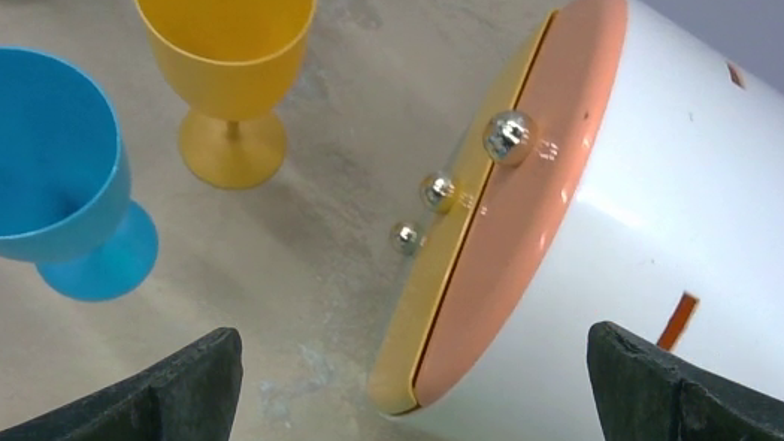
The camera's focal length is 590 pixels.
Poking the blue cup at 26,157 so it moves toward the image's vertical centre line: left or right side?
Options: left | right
left

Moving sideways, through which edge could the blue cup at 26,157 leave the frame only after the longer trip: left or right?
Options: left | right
right

